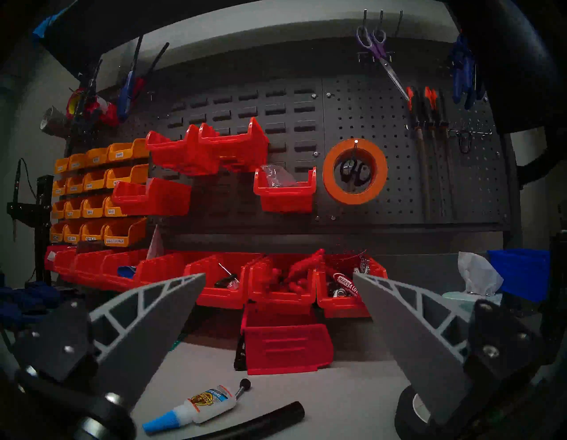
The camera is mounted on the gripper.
Need to know the nearer one: the orange tape roll at 355,171 or pixel 393,314. Reply in plain English.
Answer:
Of the orange tape roll at 355,171 and pixel 393,314, nearest the camera position is pixel 393,314.
Need to know the nearer one: pixel 309,15 or the pegboard at 396,148. Reply in plain English.
Answer:
Of pixel 309,15 and the pegboard at 396,148, nearest the camera position is the pegboard at 396,148.
Need to know the nearer one: pixel 420,71 or pixel 458,277. Reply in plain English.
Answer:
Of pixel 420,71 and pixel 458,277, nearest the camera position is pixel 458,277.
Report the depth value at pixel 329,63. Give it in inches. Reply in plain English.
Answer:
Measured from the camera, pixel 329,63 is 20.1 inches away.
What's the camera depth reading for pixel 410,124 in inches? Reply in plain English.
Answer:
The image puts pixel 410,124 at a depth of 18.4 inches.
Checking: how far is pixel 315,136 from my camera right now in inches? Reply in plain English.
Answer:
Pixel 315,136 appears at a camera distance of 20.0 inches.
How distant is pixel 309,15 from the orange tape roll at 355,171 in inches? Reply in plain English.
Answer:
Pixel 309,15 lies at a distance from the orange tape roll at 355,171 of about 25.1 inches.
